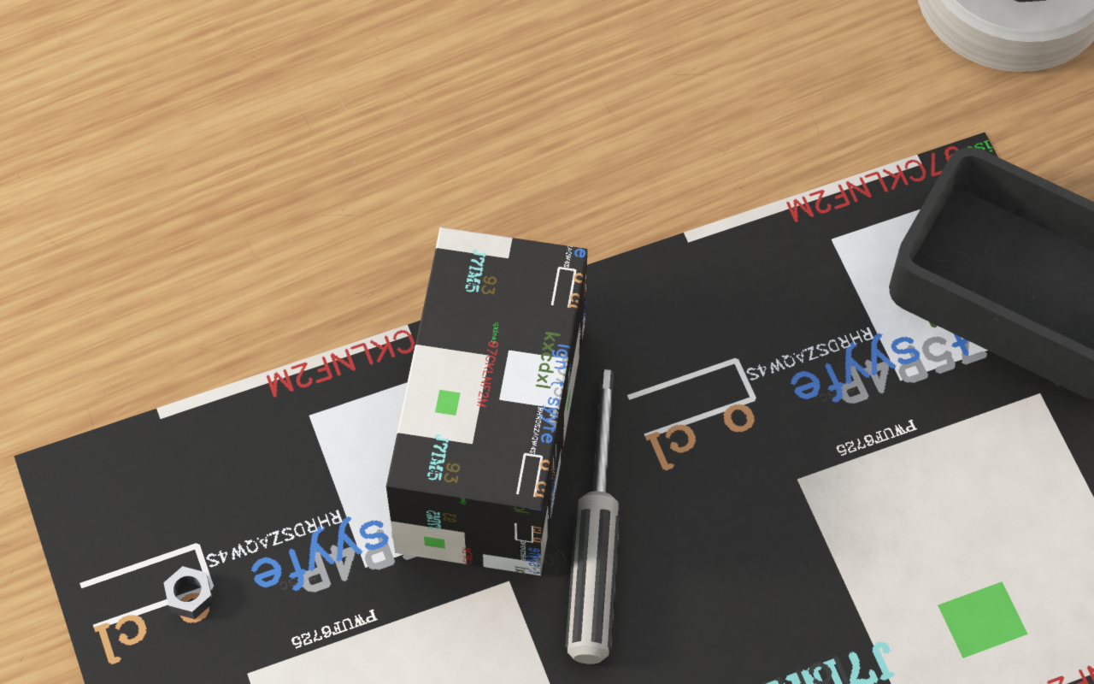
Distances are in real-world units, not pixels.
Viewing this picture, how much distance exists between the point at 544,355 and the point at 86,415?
0.744ft

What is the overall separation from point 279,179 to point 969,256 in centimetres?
33.6

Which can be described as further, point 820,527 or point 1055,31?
point 1055,31

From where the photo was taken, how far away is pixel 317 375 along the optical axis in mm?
1174

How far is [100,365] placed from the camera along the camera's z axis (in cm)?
117.6

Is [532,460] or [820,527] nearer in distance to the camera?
[532,460]

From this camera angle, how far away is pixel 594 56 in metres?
1.254

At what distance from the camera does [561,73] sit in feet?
4.099

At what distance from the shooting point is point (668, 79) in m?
1.248

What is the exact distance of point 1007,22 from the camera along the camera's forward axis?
4.010ft

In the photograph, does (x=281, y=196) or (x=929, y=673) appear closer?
(x=929, y=673)

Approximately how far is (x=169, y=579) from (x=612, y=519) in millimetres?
200

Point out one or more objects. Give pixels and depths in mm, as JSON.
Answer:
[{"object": "screwdriver", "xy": [595, 551], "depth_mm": 1115}]

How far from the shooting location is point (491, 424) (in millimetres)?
1077

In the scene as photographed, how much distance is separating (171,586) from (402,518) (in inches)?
4.38

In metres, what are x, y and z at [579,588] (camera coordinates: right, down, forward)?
(0.014, 0.109, 1.108)

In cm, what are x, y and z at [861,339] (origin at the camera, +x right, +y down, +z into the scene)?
(14.9, -0.1, 118.3)

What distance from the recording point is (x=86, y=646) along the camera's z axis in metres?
1.114
